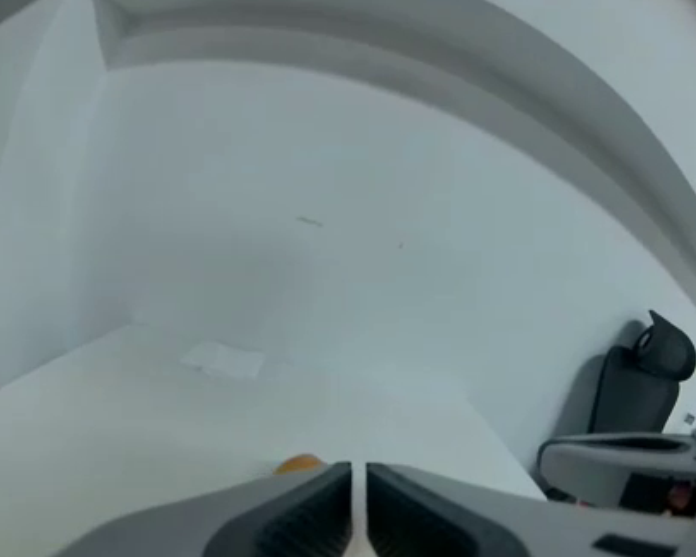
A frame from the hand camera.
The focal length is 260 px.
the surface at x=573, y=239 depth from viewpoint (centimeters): 50.2
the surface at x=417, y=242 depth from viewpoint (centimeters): 49.3
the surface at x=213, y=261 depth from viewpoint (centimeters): 48.3
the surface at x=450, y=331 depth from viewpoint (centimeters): 51.3
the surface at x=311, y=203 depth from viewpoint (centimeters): 48.0
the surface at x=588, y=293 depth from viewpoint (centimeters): 51.8
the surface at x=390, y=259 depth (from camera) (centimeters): 49.5
